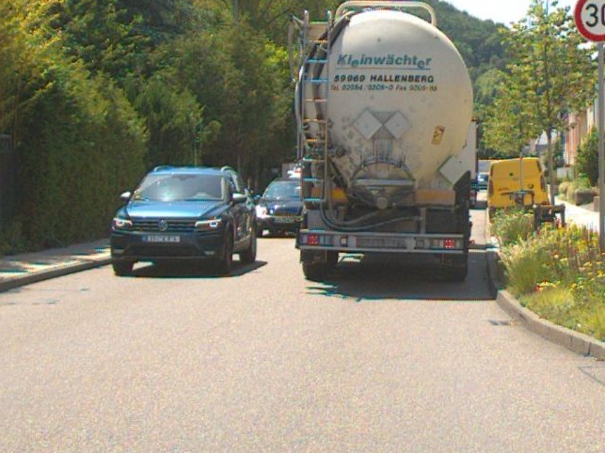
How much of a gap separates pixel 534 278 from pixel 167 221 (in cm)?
787

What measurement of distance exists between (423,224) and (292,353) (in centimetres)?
755

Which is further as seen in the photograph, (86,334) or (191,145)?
(191,145)

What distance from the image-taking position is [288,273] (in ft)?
81.0

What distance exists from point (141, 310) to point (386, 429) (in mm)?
9339

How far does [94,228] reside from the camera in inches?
1290

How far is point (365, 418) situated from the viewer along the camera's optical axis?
32.1 ft

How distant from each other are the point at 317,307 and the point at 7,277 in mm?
5672

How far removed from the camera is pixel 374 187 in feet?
67.5

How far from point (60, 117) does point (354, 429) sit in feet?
67.5

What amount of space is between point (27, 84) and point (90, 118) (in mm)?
3035

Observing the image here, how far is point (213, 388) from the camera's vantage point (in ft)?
37.2

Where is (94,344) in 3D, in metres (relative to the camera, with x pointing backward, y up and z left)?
(-14.59, -1.05, 1.93)

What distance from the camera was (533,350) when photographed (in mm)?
13671

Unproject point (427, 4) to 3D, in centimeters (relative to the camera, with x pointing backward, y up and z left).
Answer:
(-2117, 297, -175)

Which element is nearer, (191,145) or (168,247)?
(168,247)

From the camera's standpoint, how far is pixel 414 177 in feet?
67.8

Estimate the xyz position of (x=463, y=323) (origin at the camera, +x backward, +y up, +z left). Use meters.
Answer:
(-16.46, -1.01, -1.75)

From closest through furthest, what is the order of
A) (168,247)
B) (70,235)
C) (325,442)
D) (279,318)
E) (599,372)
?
(325,442) < (599,372) < (279,318) < (168,247) < (70,235)

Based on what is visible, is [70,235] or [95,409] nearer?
[95,409]

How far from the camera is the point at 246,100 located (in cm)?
5022

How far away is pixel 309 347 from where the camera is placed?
553 inches

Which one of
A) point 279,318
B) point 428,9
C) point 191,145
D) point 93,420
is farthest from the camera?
point 191,145
